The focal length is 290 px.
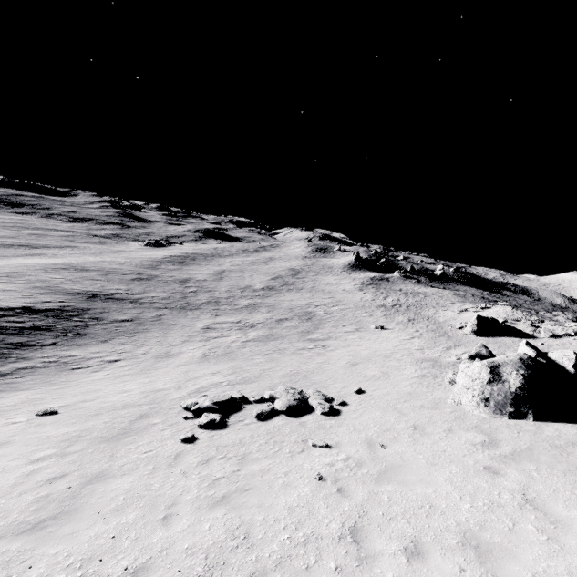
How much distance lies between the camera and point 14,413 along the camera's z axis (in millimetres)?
13178

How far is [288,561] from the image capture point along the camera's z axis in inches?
212

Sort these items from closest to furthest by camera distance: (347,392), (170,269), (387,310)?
1. (347,392)
2. (387,310)
3. (170,269)

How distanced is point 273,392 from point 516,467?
29.5 feet

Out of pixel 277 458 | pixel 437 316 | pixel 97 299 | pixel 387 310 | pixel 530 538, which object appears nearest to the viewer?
pixel 530 538

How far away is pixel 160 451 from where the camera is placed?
32.0 feet

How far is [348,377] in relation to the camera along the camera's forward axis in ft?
57.4

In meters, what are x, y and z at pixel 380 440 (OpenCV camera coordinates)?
(3.13, 5.19, 9.85)

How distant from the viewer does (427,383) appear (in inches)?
624

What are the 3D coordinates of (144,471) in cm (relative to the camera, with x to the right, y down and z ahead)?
(-427, 546, 864)

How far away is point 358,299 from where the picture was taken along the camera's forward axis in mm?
51894

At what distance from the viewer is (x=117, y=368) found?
1986 centimetres

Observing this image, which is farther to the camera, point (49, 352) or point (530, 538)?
point (49, 352)

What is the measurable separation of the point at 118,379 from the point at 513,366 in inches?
817

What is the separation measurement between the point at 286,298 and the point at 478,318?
2843 cm

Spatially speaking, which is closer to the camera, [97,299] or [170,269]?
[97,299]

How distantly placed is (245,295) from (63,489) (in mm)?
42432

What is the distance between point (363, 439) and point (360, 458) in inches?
47.2

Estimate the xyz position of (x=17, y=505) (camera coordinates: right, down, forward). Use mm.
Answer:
(-6883, 5535, 7413)

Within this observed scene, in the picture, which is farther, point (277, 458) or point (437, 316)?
point (437, 316)

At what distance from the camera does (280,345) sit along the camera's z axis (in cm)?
2709

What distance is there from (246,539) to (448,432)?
25.4 feet

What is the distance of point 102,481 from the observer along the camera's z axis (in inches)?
324
